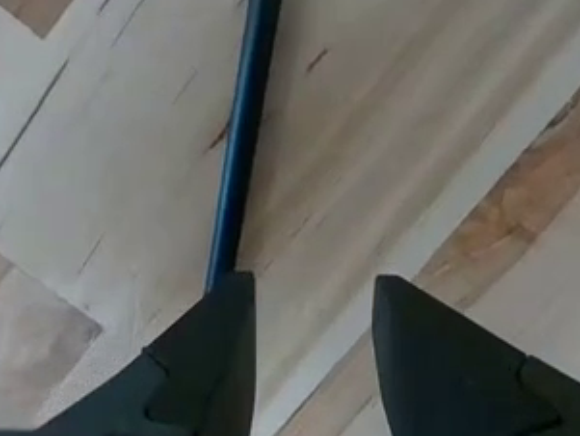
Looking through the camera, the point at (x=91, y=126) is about 11.9 centimeters away.
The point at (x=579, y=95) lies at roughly 12.9 centimeters from the camera.
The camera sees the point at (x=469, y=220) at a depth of 13.2 centimeters.
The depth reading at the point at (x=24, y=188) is 12.0 centimeters.
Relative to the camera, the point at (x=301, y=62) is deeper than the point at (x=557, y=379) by 4.9 centimeters.
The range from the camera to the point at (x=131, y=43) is 11.6 centimeters.
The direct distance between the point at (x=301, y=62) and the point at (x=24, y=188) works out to 5.9 centimeters.
